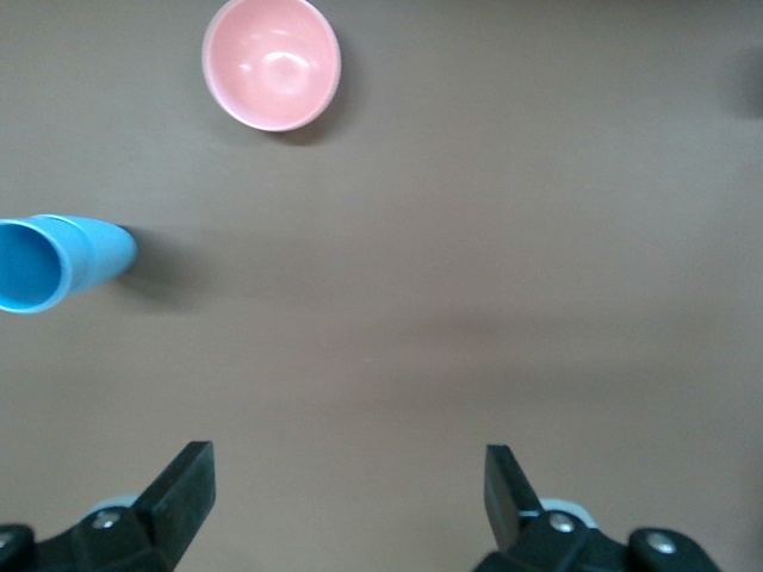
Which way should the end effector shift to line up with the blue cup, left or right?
left
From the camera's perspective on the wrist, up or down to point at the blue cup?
up
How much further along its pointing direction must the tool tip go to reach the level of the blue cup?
about 0.235 m
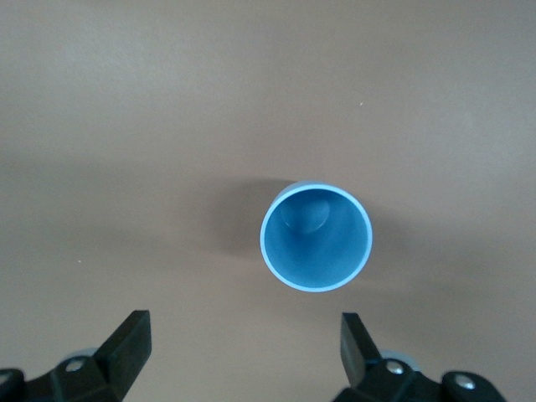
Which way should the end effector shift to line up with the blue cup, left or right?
right
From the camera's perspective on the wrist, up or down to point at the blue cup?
up
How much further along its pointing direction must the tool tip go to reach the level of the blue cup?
about 0.173 m
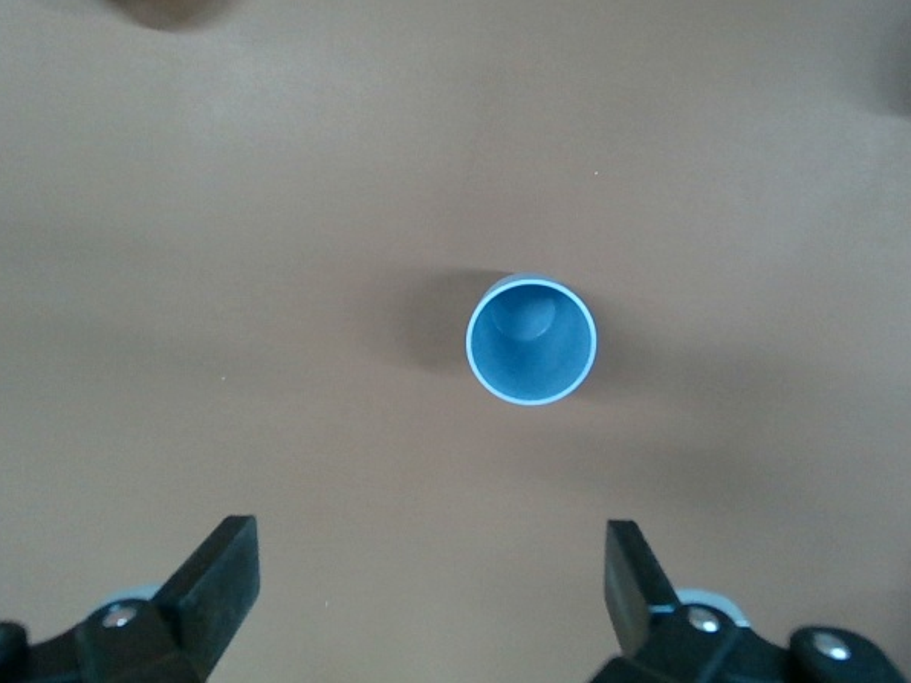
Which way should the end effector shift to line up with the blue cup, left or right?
right
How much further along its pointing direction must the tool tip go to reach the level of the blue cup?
about 0.304 m
